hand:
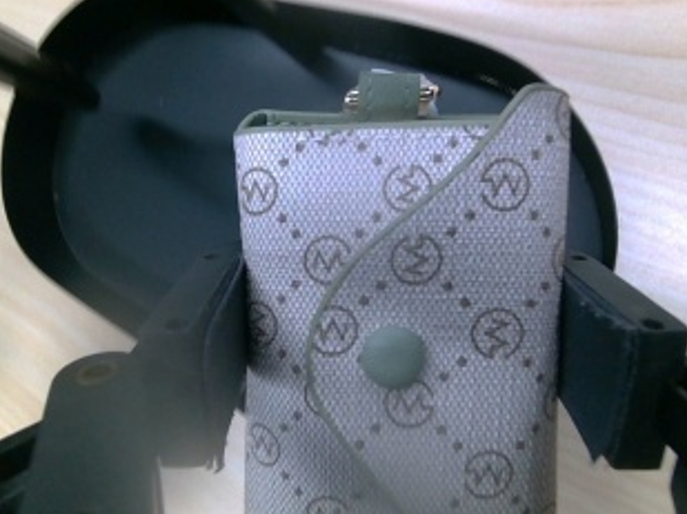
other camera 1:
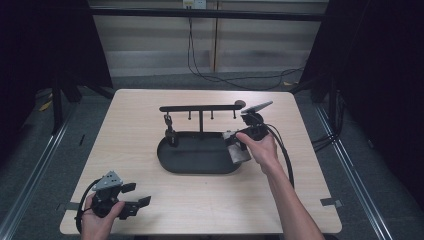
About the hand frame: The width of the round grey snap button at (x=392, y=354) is 10 mm.
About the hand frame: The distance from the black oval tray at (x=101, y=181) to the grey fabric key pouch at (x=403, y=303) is 237 mm.
